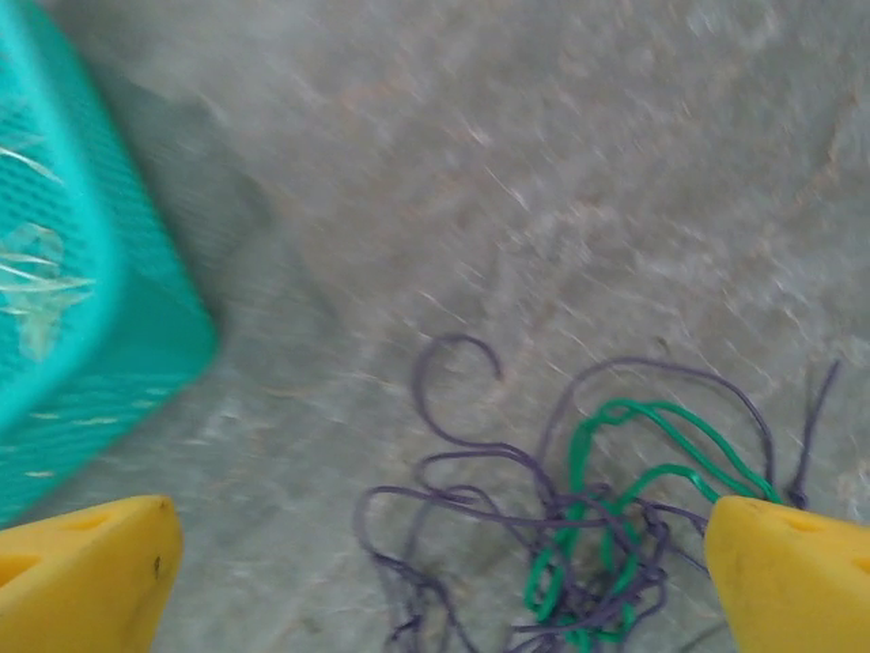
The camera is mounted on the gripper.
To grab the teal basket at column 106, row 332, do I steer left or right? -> left
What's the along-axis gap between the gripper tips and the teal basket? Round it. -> approximately 7 cm
